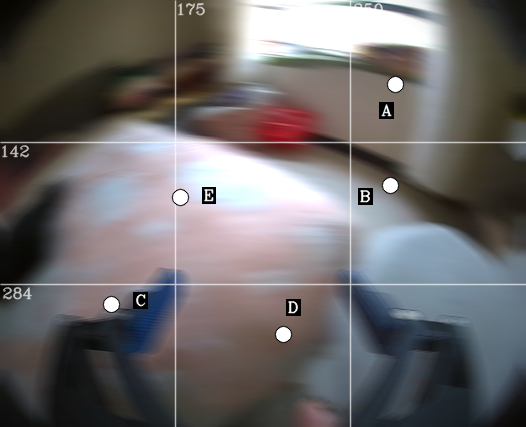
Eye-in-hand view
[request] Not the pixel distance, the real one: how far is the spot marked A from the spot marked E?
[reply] Approximately 134 centimetres
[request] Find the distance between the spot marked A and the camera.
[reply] Approximately 83 centimetres
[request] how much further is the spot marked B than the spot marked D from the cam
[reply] Approximately 93 centimetres
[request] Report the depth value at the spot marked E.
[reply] Approximately 23 centimetres
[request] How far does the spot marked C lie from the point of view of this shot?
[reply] Approximately 13 centimetres
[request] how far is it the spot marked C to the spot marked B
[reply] Approximately 137 centimetres
